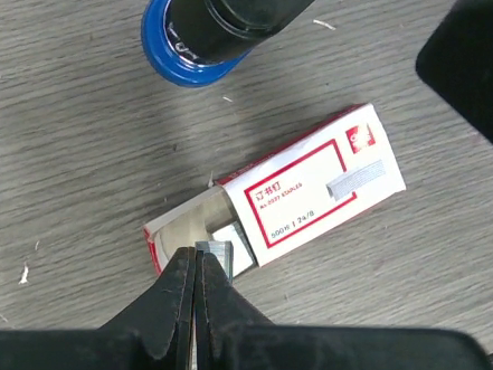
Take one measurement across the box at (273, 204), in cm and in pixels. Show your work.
Actual size ≈ 10.4 cm
Edge pixels: (155, 269), (388, 142)
Size in the image = √((388 − 155)² + (269 − 142)²) = 265 px
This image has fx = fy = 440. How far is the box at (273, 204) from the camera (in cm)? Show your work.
Depth = focal length × actual size / size in the image = 440 × 10.4 / 265 = 17.3 cm
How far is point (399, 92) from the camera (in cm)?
18.3
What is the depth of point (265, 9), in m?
0.105
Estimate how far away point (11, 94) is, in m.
0.151
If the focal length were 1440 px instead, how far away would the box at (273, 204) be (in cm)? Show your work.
Depth = focal length × actual size / size in the image = 1440 × 10.4 / 265 = 56.5 cm
